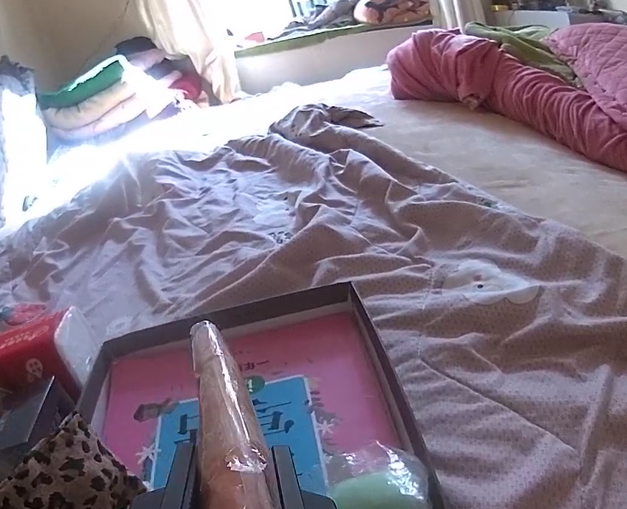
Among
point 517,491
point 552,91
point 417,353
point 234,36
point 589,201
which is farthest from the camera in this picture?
point 234,36

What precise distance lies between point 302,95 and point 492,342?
1345 millimetres

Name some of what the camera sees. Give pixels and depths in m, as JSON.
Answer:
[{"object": "rumpled bed", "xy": [534, 389], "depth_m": 0.262}, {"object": "wrapped peach cloth", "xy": [229, 424], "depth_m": 0.101}, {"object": "box", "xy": [359, 311], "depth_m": 0.345}]

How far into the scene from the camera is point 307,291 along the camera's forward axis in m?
0.36

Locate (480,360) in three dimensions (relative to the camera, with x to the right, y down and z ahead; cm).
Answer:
(12.2, 7.0, 29.7)

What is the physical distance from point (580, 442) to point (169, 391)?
0.30m

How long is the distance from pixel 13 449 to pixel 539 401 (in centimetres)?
35.0

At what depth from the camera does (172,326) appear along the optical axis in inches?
14.14

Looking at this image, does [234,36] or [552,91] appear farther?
[234,36]

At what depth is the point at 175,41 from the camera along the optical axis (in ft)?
7.83

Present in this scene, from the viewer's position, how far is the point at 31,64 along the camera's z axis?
2045 mm

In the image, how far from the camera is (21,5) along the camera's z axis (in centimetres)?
202.9

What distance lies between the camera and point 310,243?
459mm

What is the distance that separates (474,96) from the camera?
92.3cm

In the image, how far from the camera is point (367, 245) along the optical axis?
0.48 m

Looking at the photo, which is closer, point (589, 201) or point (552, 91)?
point (589, 201)

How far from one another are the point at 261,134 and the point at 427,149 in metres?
0.38

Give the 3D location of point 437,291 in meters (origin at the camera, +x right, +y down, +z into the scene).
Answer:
(0.111, 0.029, 0.384)
